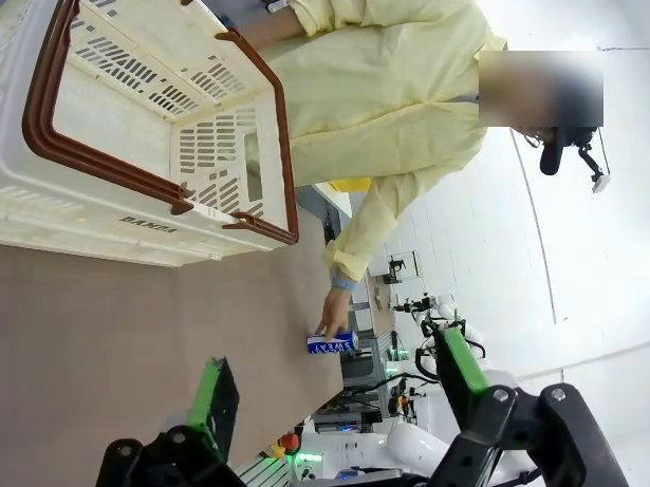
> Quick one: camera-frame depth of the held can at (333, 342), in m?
1.003 meters
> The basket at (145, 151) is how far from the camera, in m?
0.518 meters
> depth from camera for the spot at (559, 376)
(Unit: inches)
142.0 inches
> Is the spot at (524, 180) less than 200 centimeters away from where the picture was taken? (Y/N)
N
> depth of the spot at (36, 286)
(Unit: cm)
31.3 centimeters
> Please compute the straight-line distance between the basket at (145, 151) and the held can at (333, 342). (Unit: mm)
696 millimeters
